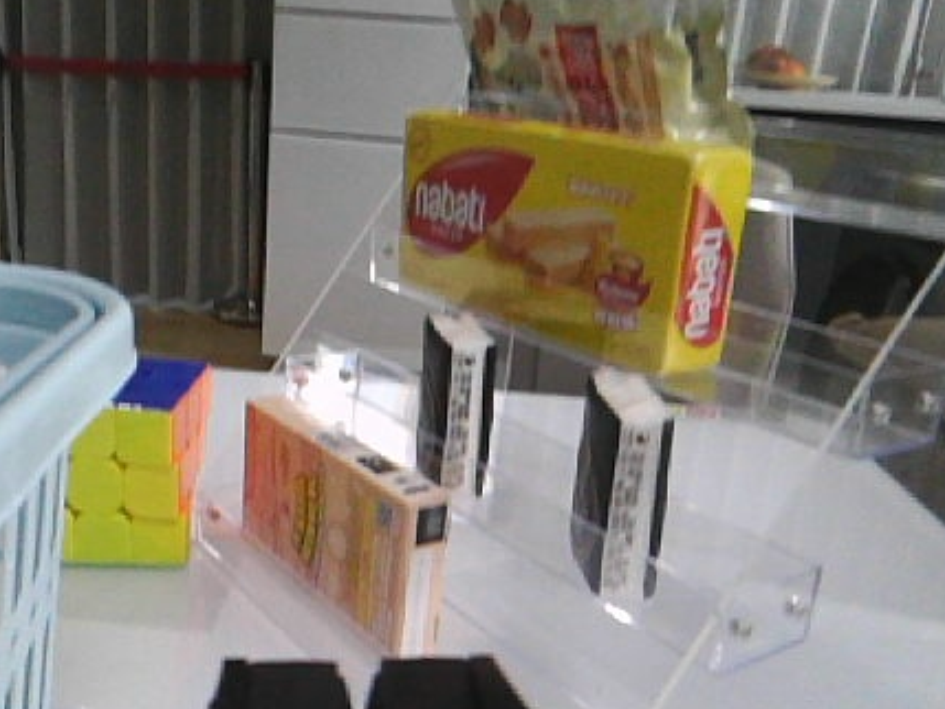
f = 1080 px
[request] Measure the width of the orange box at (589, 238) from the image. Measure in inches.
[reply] about 3.7 inches
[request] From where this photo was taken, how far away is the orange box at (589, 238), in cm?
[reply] about 48.0 centimeters
